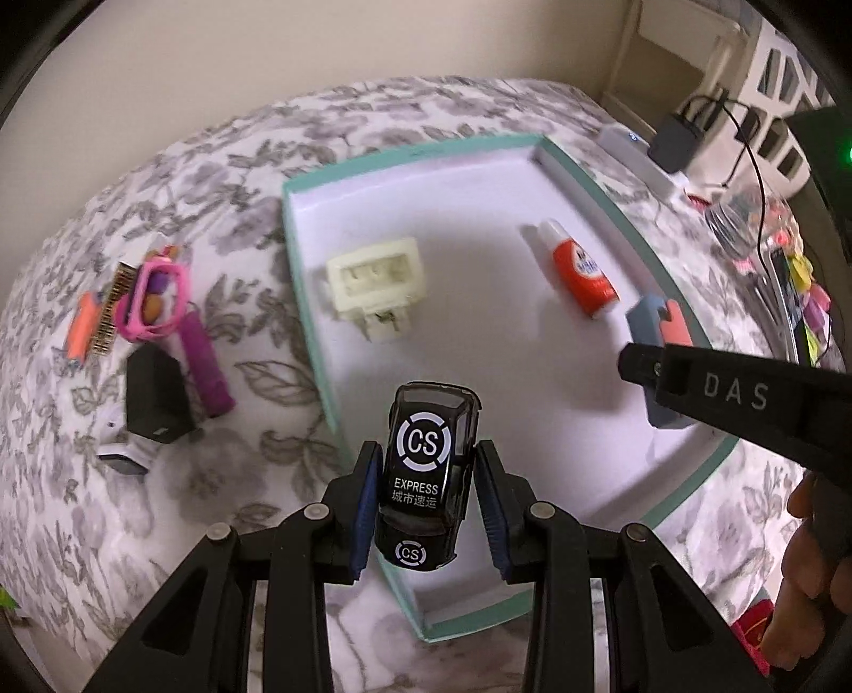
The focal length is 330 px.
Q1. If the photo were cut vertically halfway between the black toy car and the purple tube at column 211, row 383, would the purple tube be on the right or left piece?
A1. left

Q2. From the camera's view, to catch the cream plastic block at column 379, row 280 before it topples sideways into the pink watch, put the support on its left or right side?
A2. left

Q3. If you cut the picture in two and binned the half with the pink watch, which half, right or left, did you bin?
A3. left

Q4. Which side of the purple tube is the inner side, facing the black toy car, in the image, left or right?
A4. right

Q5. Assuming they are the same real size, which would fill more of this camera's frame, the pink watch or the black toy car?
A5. the black toy car

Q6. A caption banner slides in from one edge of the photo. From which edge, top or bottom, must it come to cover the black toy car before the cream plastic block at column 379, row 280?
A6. bottom

